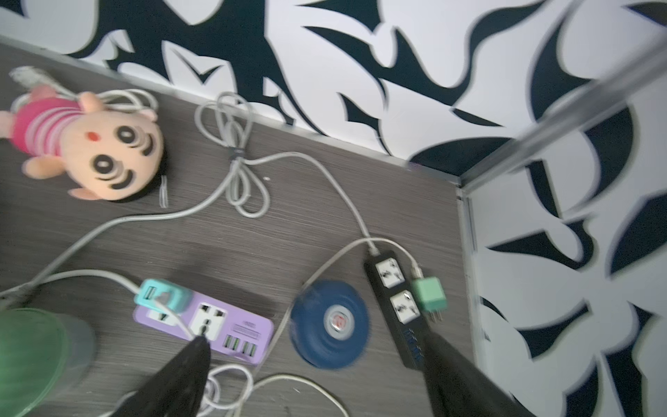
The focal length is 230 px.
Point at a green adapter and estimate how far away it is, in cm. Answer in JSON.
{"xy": [429, 291], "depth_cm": 37.2}
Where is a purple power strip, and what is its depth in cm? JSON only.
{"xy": [234, 325], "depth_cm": 28.7}
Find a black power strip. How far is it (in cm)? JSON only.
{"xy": [395, 306], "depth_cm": 34.3}
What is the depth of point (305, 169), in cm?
43.3
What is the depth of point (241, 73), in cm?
40.8
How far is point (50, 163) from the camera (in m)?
0.28
